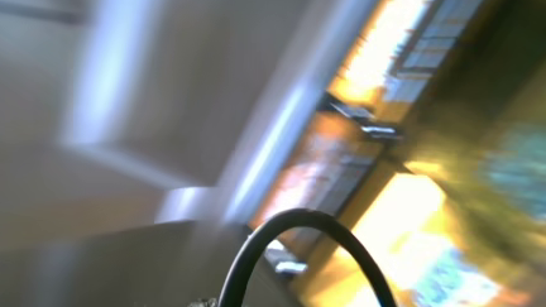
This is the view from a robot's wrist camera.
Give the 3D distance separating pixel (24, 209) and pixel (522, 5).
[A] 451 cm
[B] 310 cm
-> B
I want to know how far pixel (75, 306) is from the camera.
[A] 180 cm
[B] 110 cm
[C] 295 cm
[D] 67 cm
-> C
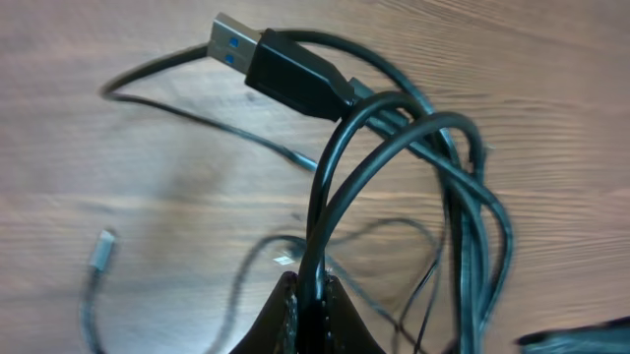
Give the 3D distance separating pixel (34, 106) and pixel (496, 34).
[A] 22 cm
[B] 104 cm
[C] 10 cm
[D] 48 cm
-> D
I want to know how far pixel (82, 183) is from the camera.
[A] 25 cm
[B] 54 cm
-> A
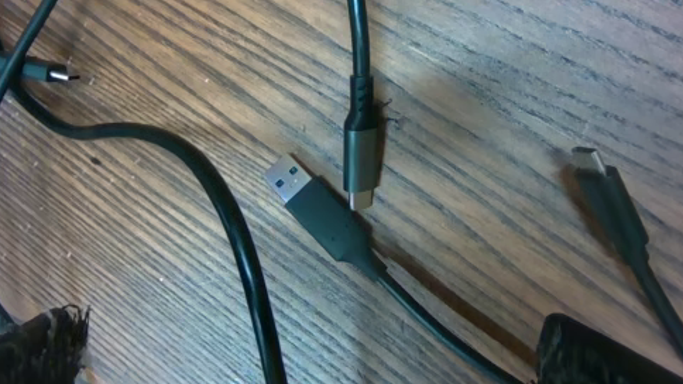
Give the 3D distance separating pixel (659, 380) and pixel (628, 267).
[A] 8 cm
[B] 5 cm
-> A
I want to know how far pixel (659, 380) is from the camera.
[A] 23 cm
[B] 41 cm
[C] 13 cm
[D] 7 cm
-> D
